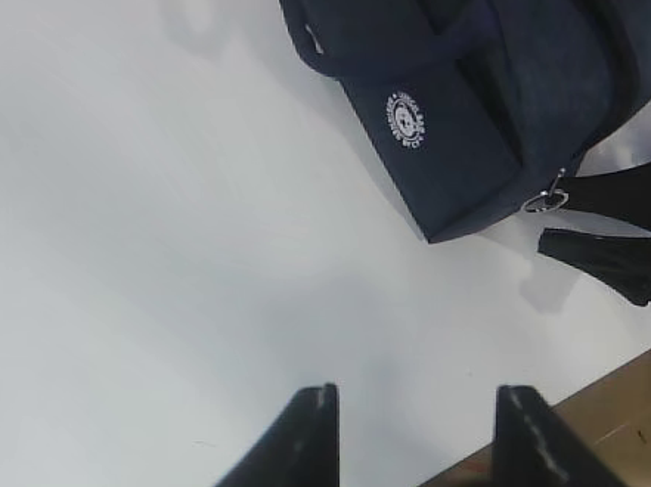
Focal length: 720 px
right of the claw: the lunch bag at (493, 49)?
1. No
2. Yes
2

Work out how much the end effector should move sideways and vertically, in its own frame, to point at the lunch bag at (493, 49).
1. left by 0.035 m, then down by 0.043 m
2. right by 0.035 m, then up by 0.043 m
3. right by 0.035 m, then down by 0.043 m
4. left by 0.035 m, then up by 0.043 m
2

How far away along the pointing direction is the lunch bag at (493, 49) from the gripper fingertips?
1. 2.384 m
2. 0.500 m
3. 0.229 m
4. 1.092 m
3

